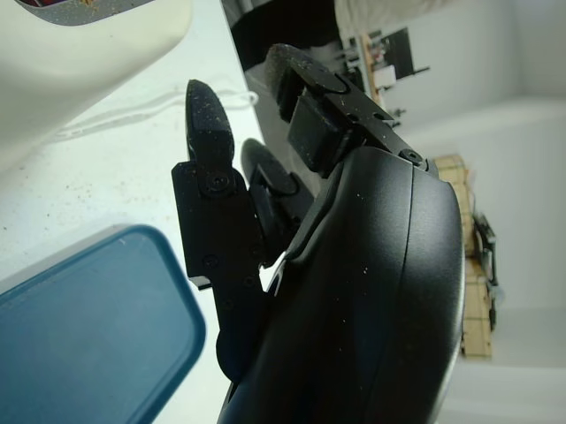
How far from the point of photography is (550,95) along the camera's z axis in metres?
2.038

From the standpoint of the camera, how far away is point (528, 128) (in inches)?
81.80

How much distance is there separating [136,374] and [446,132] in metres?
2.742

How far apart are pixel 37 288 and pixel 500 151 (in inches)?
113.83

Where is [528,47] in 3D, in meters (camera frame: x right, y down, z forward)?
(2.055, -1.291, 2.049)

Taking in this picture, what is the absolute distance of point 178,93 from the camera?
0.342m

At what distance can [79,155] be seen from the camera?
228mm

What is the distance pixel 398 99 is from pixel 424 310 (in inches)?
111.96

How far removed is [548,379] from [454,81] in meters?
2.430

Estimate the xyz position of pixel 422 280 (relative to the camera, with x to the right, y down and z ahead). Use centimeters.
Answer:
(3.6, 1.7, 6.3)

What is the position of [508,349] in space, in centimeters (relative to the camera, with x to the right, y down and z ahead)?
(193.4, 116.9, 212.8)

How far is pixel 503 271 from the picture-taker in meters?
2.252

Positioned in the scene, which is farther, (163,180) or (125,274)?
(163,180)

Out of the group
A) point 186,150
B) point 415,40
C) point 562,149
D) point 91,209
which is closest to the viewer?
point 91,209

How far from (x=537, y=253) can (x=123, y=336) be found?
302.1 cm

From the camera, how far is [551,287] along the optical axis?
2.144 metres

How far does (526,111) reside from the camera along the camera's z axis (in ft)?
6.820

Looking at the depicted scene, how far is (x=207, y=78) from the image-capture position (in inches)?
15.74

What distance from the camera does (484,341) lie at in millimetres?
2197

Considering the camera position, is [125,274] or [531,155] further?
[531,155]

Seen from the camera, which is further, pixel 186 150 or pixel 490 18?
pixel 490 18

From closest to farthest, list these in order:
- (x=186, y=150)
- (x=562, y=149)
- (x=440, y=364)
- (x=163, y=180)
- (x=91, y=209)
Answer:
(x=440, y=364) → (x=91, y=209) → (x=163, y=180) → (x=186, y=150) → (x=562, y=149)

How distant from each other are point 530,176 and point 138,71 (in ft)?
9.617
